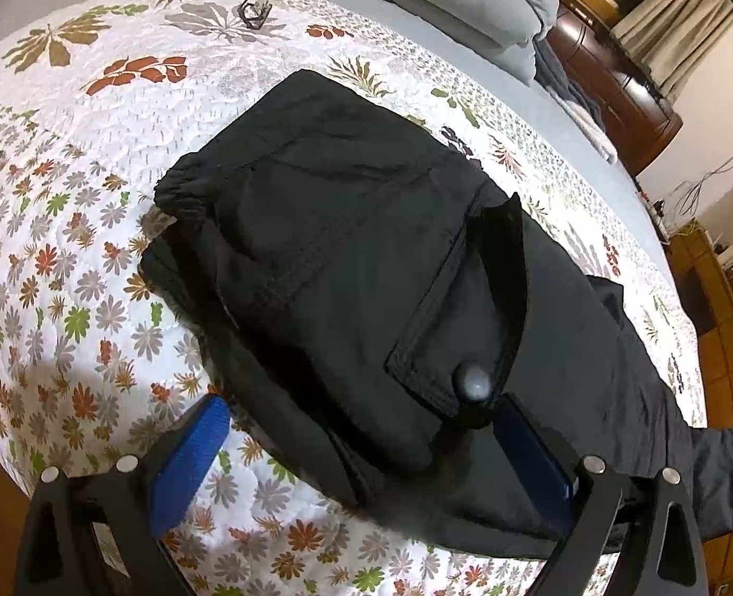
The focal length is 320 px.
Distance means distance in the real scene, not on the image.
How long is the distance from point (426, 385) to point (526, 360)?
57 mm

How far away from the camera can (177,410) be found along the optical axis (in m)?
0.096

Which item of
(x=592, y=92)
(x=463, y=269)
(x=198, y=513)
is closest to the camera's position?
(x=198, y=513)

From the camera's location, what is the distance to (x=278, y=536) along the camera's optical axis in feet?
0.299

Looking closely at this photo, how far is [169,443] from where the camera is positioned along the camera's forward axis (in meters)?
0.070

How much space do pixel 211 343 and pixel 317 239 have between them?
0.051 metres

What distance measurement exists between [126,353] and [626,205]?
117.3 cm

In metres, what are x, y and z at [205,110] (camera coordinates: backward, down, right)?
(-0.158, -0.118, -0.099)

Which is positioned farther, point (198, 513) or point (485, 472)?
point (485, 472)

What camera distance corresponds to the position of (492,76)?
655 mm

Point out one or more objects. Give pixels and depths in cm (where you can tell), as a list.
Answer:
- elastic cuff [181,195]: 9.2 cm
- floral quilt [70,226]

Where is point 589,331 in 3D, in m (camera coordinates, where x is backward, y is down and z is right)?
(-0.172, 0.020, 0.144)

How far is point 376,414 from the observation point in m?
0.095

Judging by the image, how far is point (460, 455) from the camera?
0.352ft

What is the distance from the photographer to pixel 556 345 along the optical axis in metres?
0.148

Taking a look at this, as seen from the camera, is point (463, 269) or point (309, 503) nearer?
point (309, 503)

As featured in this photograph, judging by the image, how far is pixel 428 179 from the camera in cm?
14.8

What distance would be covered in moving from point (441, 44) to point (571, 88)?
0.823 meters
